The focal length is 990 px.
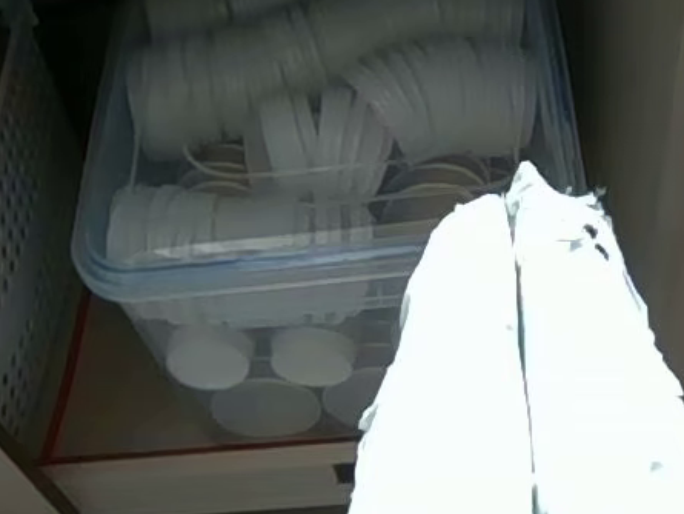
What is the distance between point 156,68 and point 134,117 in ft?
0.133

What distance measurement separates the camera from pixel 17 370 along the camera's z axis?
0.745m

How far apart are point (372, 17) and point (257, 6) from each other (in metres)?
0.090

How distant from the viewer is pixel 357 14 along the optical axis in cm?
69.1

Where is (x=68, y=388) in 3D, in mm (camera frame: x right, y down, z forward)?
(-216, 105, 804)

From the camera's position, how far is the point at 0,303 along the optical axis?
719 millimetres

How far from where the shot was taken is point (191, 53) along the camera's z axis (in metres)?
0.695

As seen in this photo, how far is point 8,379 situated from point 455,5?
41.5 cm

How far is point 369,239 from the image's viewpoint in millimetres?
564

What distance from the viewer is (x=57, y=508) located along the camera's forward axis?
0.703m

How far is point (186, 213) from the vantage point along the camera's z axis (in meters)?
0.597

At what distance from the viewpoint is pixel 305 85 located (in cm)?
66.1

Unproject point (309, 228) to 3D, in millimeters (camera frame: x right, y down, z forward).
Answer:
(-18, -17, 588)

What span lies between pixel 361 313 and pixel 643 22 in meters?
0.248

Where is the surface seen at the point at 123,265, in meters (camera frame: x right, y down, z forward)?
(-0.124, 0.005, 0.578)

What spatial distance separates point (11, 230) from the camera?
2.398 ft

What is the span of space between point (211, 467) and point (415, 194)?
24.7 centimetres
